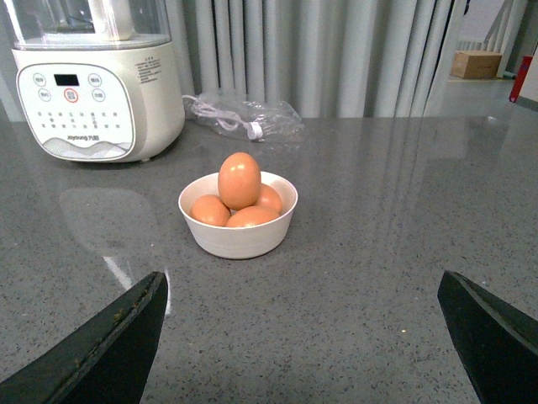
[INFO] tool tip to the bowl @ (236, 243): 8 in.
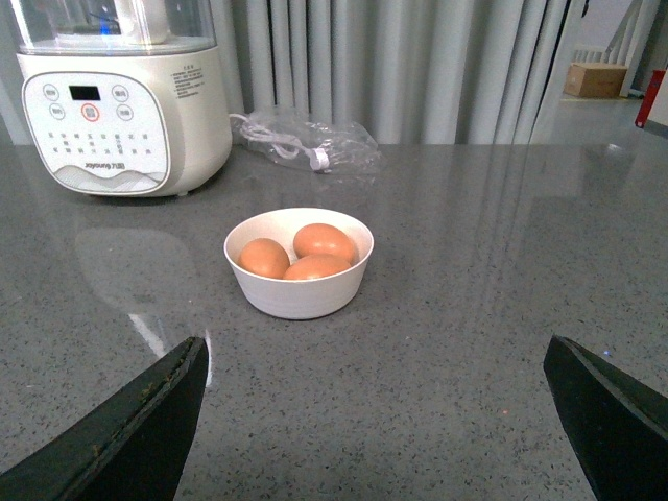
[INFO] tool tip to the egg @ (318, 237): 10 in.
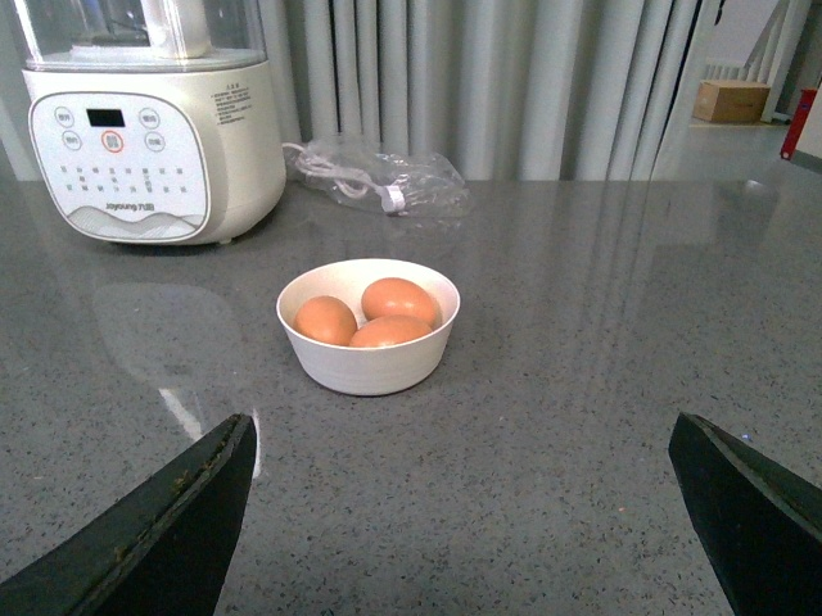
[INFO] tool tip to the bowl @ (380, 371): 8 in.
